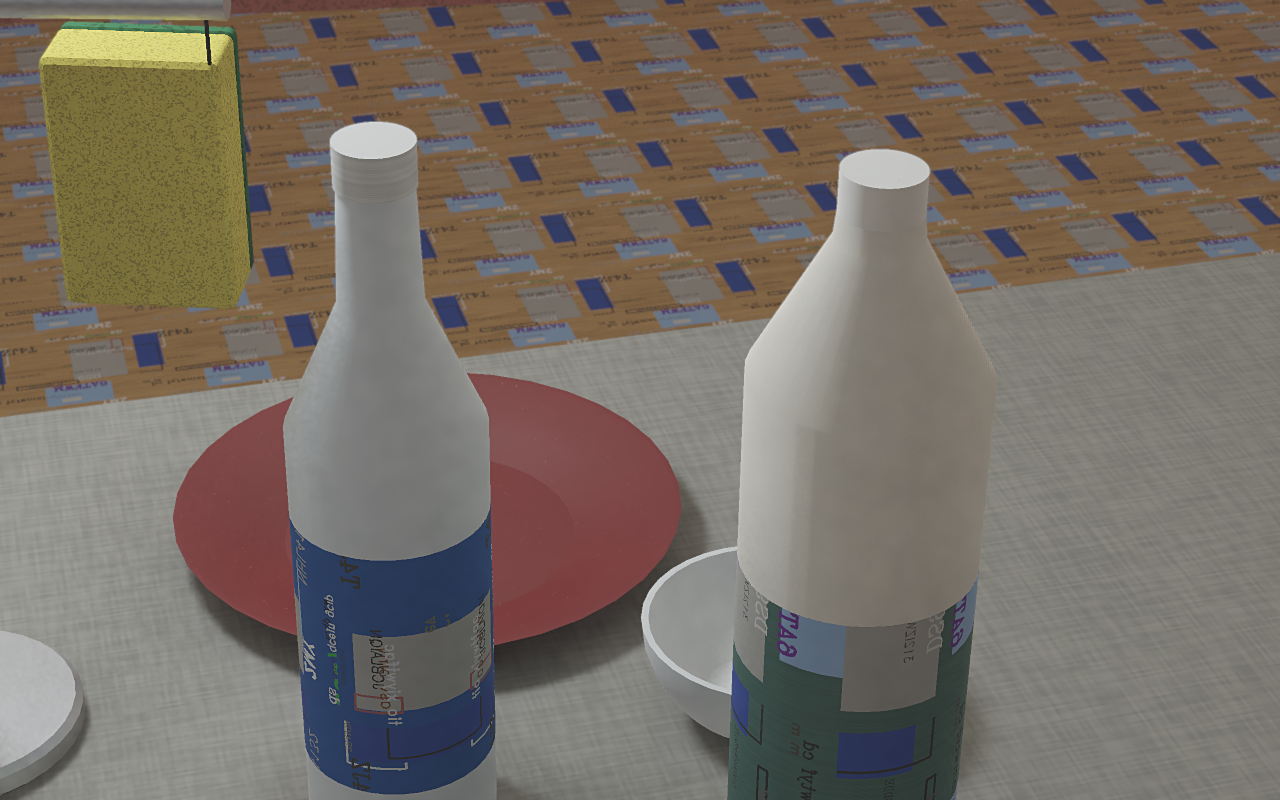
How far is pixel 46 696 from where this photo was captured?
3.530 feet

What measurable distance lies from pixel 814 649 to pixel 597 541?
305 mm

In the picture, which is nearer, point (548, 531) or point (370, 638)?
point (370, 638)

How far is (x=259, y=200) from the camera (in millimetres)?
3359

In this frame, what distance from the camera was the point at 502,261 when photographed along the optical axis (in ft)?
10.567

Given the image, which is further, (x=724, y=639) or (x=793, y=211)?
(x=793, y=211)

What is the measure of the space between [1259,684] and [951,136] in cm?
249.4

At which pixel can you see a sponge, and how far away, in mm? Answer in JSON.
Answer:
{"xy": [148, 164], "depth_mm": 932}

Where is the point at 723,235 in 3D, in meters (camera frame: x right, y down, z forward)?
(0.108, -0.213, 3.290)

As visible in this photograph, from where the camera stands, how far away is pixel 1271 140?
3.558 m

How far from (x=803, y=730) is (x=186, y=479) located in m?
0.407

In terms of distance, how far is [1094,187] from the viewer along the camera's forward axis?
3424mm

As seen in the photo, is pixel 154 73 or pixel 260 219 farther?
pixel 260 219

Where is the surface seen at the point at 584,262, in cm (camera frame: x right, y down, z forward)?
(-7.0, -17.4, 322.1)

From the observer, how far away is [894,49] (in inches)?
150.22

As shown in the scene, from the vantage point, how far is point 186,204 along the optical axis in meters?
0.940

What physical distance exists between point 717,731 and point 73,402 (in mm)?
1982

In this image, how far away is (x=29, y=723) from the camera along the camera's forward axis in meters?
1.060
